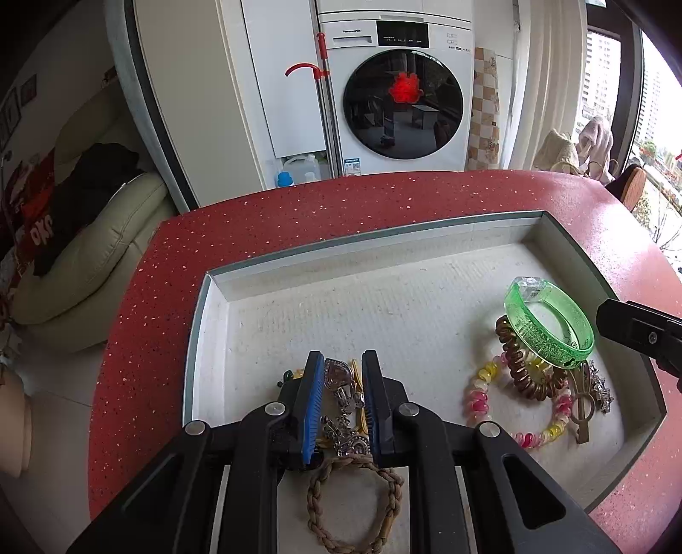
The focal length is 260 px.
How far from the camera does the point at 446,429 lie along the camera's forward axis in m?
0.070

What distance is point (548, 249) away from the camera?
185 mm

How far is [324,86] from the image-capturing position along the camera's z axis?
2.041 feet

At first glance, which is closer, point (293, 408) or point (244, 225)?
point (293, 408)

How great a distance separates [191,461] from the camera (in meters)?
0.051

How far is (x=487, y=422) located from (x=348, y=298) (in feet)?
0.428

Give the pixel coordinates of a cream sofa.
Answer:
(94, 256)

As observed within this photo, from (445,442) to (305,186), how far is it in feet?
0.989

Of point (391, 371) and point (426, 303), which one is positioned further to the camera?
point (426, 303)

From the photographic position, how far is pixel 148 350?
0.178 metres

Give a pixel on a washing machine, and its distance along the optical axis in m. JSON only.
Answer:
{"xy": [401, 102], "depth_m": 0.817}

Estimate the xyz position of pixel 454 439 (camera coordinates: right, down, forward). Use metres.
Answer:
(0.034, 0.045, 0.066)

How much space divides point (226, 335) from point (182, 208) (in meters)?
0.889

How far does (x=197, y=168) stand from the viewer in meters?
0.695

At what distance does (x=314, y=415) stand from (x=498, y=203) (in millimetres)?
284

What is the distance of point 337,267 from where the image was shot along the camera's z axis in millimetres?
188

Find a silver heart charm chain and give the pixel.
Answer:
(339, 377)

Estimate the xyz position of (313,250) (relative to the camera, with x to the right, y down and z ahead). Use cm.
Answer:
(-2.0, -2.7, 17.5)

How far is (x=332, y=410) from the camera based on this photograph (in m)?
0.131

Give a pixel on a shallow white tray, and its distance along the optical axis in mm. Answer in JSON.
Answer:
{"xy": [299, 262], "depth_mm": 179}

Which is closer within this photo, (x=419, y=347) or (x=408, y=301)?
(x=419, y=347)

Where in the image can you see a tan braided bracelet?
[354, 503]
